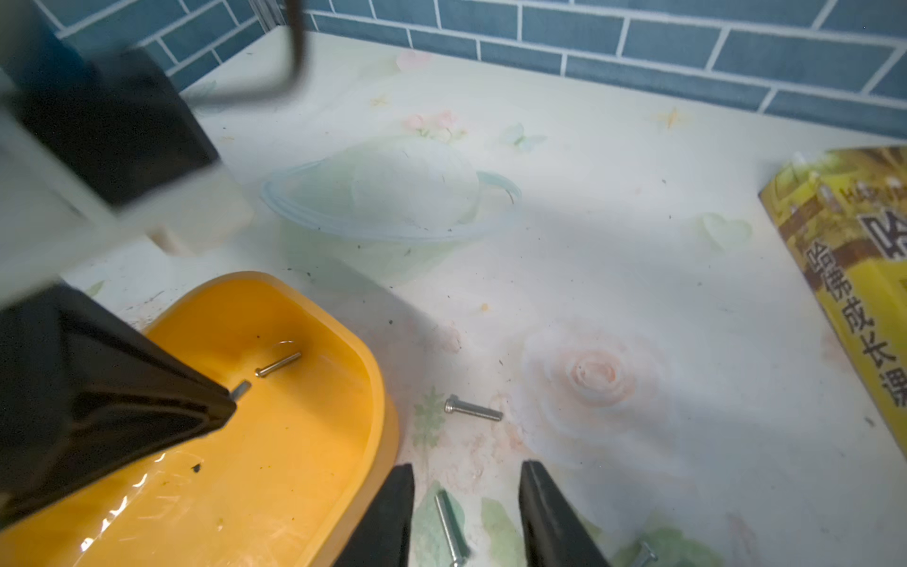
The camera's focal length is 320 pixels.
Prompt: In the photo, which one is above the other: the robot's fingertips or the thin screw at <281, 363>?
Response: The thin screw at <281, 363>.

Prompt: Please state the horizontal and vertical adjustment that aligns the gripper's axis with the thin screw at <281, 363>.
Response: Left: 13.4 centimeters and down: 6.2 centimeters.

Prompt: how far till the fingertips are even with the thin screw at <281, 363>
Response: 12.8 centimeters.

